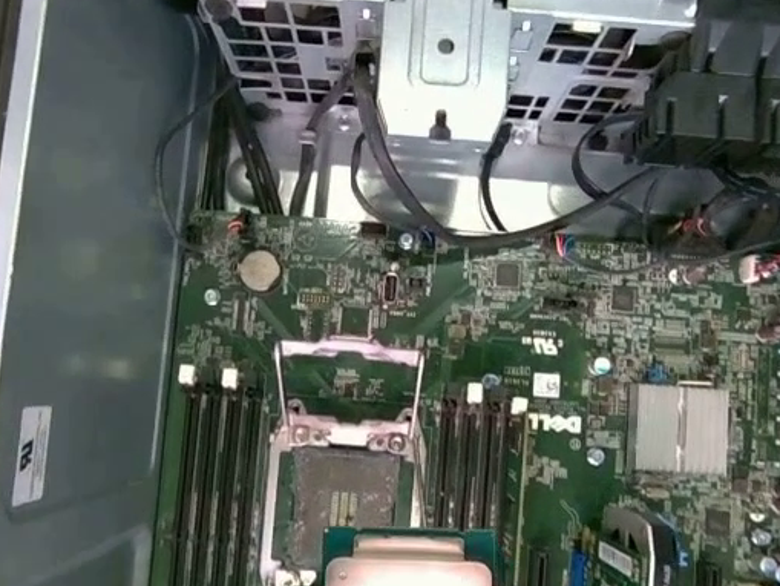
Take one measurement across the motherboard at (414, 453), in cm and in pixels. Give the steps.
Actual size ≈ 30.0 cm
Opposite edges: (165, 438), (778, 477)
Apparent size = √((778 - 165)² + (477 - 438)²) = 614 px
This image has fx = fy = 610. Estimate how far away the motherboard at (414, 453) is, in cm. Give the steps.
Distance = focal length · actual size / apparent size = 610 · 30.0 / 614 = 29.8 cm
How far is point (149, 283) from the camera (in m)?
0.27
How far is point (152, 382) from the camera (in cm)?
28.4
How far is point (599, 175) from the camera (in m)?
0.32
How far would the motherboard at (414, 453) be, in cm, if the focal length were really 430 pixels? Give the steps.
Distance = focal length · actual size / apparent size = 430 · 30.0 / 614 = 21.0 cm
